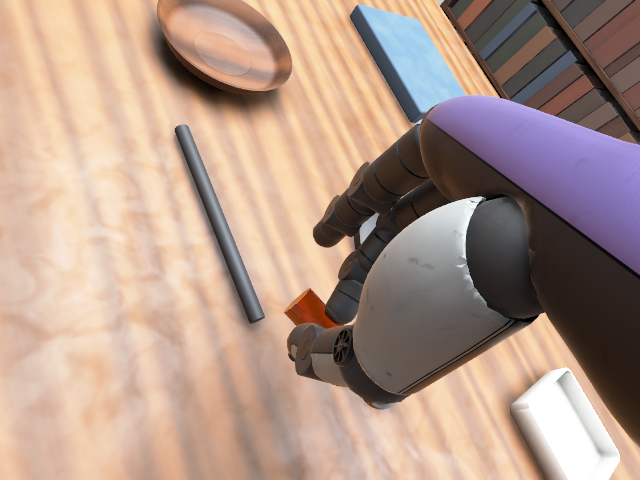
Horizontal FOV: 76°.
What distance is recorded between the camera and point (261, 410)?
36.7 cm

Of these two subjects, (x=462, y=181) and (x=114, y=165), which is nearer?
(x=462, y=181)

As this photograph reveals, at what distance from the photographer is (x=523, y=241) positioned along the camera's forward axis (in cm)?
11.5

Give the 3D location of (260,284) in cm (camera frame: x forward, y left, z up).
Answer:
(42.5, 6.2, -4.6)

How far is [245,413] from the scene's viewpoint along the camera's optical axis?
1.177ft

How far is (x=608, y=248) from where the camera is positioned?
89 millimetres

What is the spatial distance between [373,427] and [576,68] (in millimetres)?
2332

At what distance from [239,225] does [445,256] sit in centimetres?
34.3

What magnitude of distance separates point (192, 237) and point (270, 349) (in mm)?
136

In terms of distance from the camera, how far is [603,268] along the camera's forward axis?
0.292 ft

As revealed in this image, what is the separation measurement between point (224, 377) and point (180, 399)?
41 mm

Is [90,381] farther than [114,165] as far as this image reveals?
No

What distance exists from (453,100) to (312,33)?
1.945 ft

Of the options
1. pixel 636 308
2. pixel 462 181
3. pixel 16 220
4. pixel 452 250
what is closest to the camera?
pixel 636 308

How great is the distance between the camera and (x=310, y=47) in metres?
0.676

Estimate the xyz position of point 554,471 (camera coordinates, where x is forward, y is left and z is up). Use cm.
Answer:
(49.0, -28.2, -27.8)

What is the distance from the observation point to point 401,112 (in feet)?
2.396

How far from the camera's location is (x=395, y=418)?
1.424ft

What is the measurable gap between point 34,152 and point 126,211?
0.093m

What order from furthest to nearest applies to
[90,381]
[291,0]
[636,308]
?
[291,0] → [90,381] → [636,308]

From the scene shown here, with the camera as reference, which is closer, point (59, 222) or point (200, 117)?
point (59, 222)

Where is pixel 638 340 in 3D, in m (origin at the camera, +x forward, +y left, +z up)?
(0.080, -0.062, -0.020)

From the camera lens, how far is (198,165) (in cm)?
43.4
